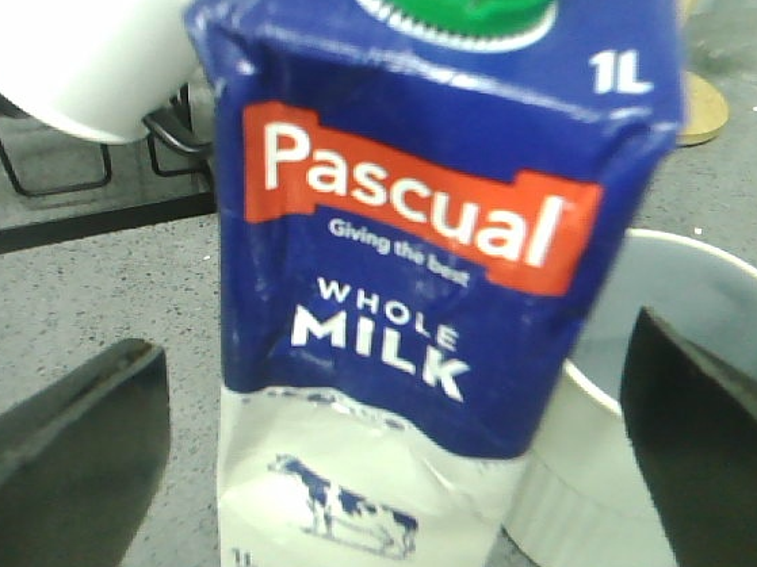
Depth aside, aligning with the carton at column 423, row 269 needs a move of 0.005 m right and 0.030 m up.
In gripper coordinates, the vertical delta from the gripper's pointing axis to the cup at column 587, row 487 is 0.064 m down.
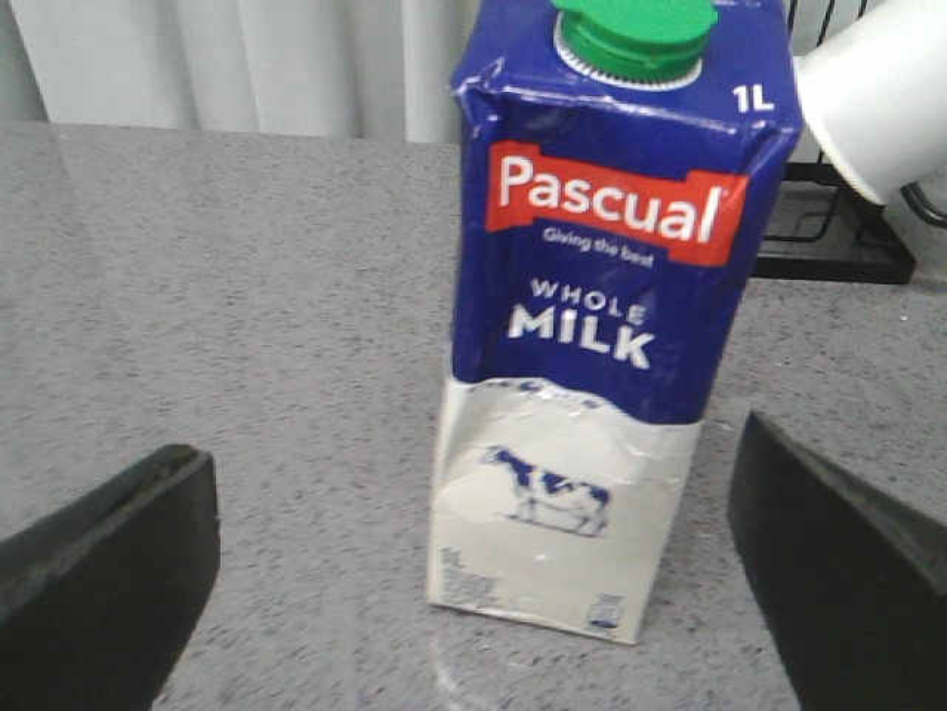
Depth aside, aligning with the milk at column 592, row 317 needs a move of 0.030 m right and 0.012 m up.
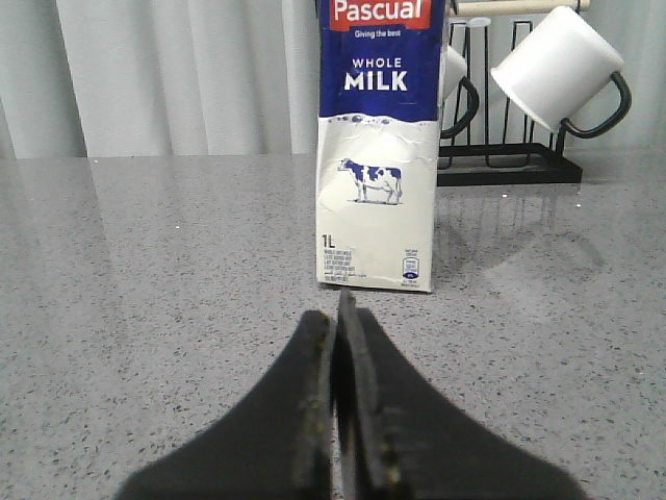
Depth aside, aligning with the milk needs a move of 0.029 m right and 0.013 m up.
